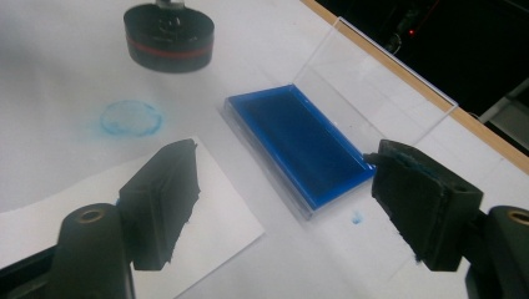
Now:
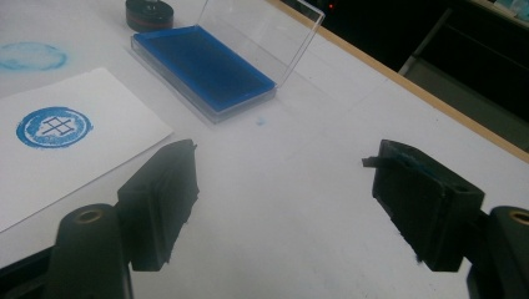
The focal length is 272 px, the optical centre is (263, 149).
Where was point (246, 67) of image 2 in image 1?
[344, 145]
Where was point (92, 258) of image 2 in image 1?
on the gripper
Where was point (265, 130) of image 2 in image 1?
[362, 231]
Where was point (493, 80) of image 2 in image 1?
out of view
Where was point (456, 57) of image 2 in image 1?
out of view
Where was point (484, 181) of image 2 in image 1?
out of view
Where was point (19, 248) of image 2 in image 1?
out of view
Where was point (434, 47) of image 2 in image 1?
out of view
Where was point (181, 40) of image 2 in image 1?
[275, 104]
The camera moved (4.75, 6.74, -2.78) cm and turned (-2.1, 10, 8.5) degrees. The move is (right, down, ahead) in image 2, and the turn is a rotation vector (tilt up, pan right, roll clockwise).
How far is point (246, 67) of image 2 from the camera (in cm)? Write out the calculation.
In image 1: (344, 145)
Lens distortion: small
Corrected for the turn = (344, 145) rotated by (2.1, -10, -8.5) degrees = (293, 127)
Parallax in y = 127 - 67 = 60 px
Pixels from centre = 127 - 149 = -22 px
Depth = (focal length * move down - pixels from centre * move ahead) / parallax = (272 * 6.74 - (-22) * (-2.78)) / 60 = (1833.28 - 61.16) / 60 = 1772.12 / 60 = 29.5 cm
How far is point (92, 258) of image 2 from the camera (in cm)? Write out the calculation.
In image 1: it moves with the camera, so can't triangulate
Depth by eye: about 5.1 cm
